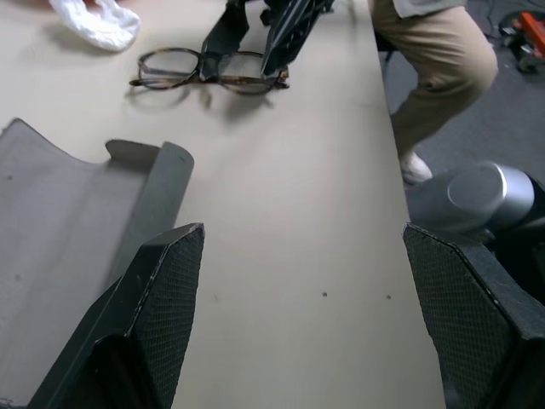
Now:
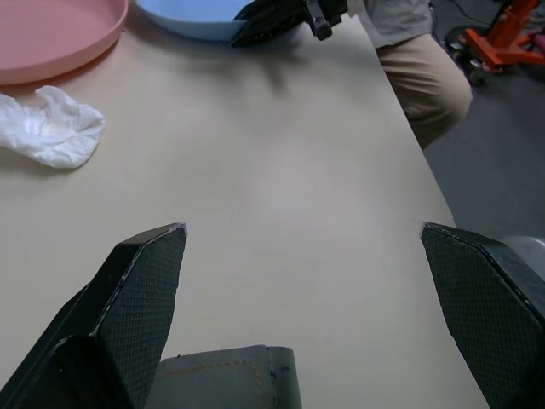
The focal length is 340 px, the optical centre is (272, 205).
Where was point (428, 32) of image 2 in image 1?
[462, 5]
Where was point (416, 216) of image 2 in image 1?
[355, 100]
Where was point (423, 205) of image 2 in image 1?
[363, 95]
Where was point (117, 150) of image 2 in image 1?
[146, 43]
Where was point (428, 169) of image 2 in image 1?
[378, 75]
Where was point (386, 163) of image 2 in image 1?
[344, 67]
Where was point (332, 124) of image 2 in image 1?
[309, 40]
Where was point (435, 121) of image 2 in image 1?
[457, 92]
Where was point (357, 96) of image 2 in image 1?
[337, 23]
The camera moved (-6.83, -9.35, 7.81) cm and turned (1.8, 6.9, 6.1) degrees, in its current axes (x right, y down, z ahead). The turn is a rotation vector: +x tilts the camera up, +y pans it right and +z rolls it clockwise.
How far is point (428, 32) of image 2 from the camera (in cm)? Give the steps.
In image 1: (462, 5)
Lens distortion: small
Without the rotation = (462, 5) rotated by (-1.8, -6.9, -6.1) degrees = (389, 14)
Shift in x = 389 - 428 = -39 px
Pixels from centre = 389 - 272 = 117 px
Depth = (focal length * move right - pixels from centre * move ahead) / shift = (340 * (-6.83) - 117 * 7.81) / (-39) = (-2322.2 - 913.77) / (-39) = -3235.97 / (-39) = 83.0 cm
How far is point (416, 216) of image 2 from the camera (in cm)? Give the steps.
In image 1: (355, 100)
Lens distortion: small
Without the rotation = (355, 100) rotated by (-1.8, -6.9, -6.1) degrees = (302, 108)
Shift in x = 302 - 416 = -114 px
Pixels from centre = 302 - 272 = 30 px
Depth = (focal length * move right - pixels from centre * move ahead) / shift = (340 * (-6.83) - 30 * 7.81) / (-114) = (-2322.2 - 234.3) / (-114) = -2556.5 / (-114) = 22.4 cm
